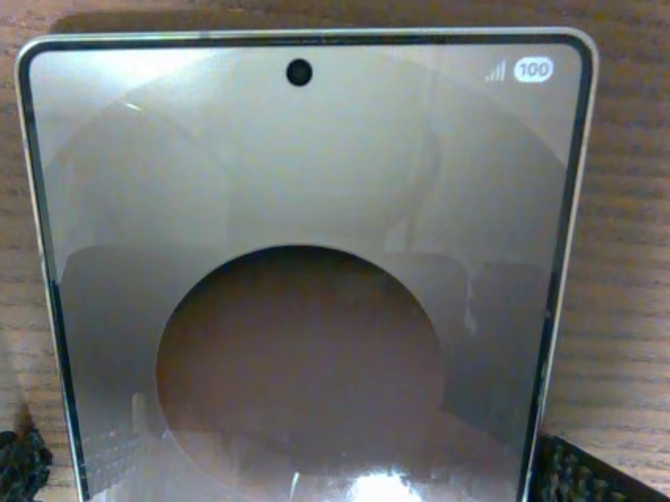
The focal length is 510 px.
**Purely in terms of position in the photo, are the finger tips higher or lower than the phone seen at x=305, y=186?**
lower

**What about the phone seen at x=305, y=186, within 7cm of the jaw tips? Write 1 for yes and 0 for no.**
1

